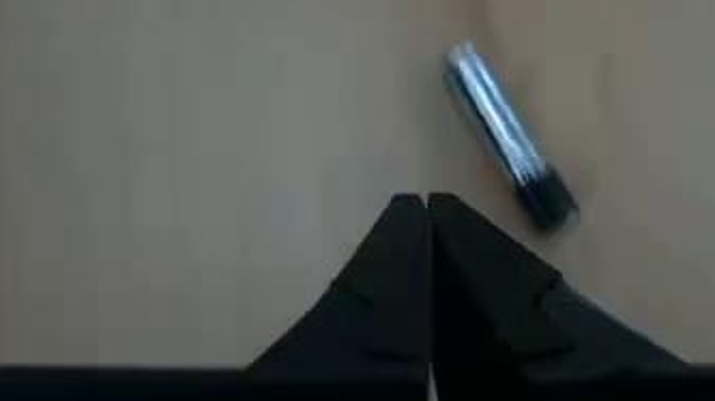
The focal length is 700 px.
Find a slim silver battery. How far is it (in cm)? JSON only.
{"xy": [542, 191], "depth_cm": 14.6}
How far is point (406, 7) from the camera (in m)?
0.166
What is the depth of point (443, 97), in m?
0.159
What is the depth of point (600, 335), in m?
0.063
